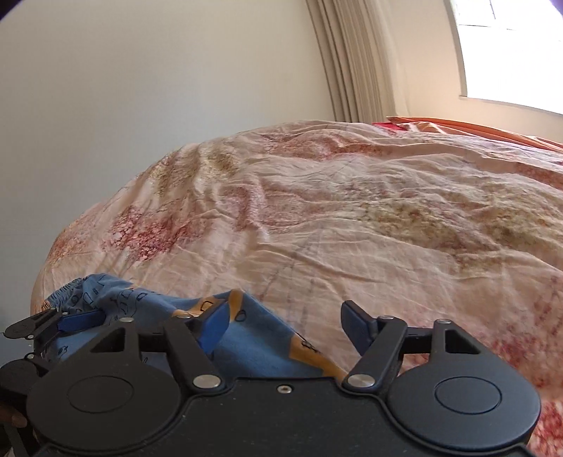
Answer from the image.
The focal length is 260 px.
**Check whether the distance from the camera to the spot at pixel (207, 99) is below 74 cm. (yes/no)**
No.

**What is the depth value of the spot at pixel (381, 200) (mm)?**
284 mm.

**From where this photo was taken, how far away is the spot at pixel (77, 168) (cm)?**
100.1 cm.

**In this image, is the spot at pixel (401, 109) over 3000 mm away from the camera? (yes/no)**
No.

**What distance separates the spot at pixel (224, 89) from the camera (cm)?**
154.1 cm.

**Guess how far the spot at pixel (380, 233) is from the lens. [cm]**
23.9 cm.

